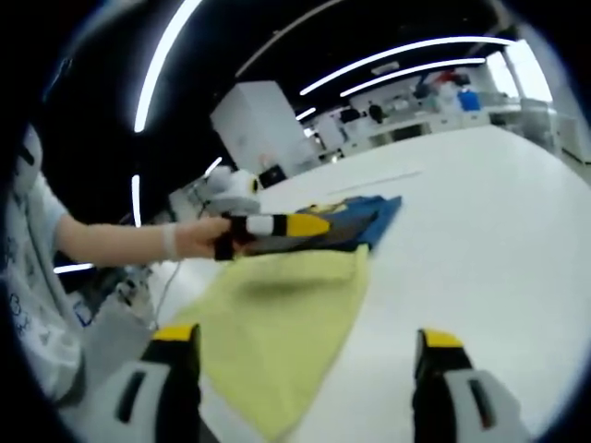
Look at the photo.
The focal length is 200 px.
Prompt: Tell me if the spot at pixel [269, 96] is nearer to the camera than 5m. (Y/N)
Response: Y

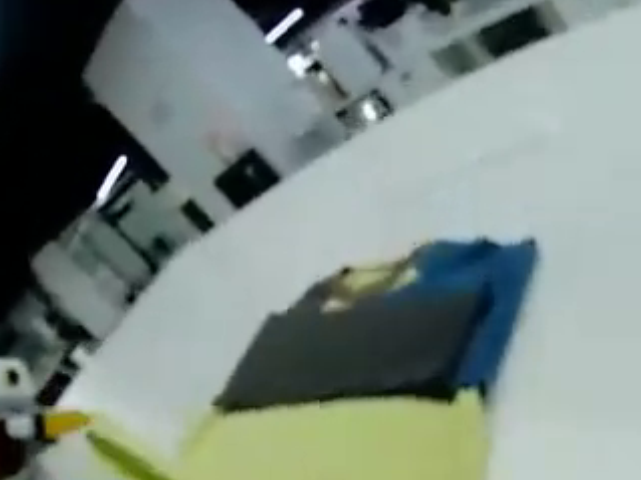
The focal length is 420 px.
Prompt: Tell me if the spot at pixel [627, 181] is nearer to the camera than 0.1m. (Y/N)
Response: N

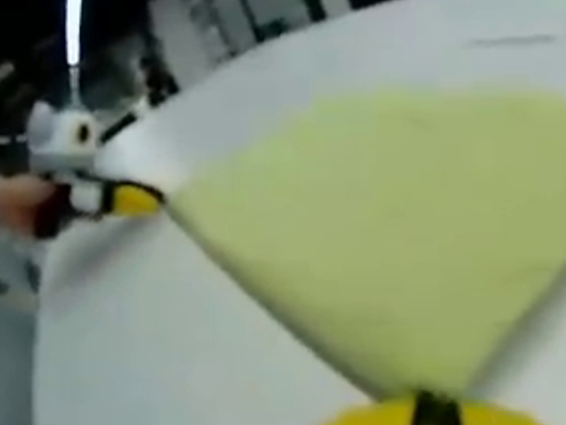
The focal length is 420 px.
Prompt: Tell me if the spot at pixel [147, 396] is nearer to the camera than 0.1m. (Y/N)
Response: N

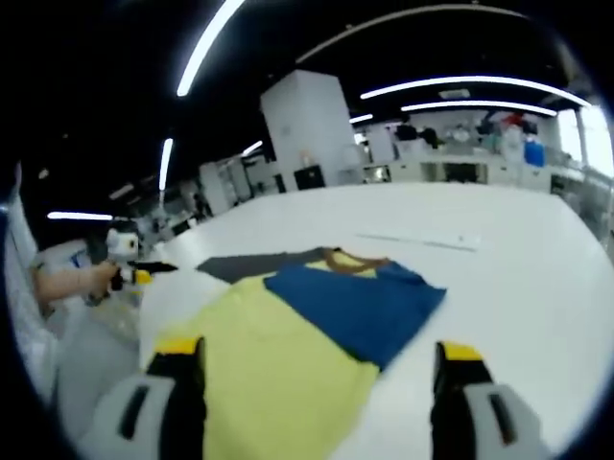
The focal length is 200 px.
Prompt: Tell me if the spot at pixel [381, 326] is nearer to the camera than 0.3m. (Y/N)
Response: Y

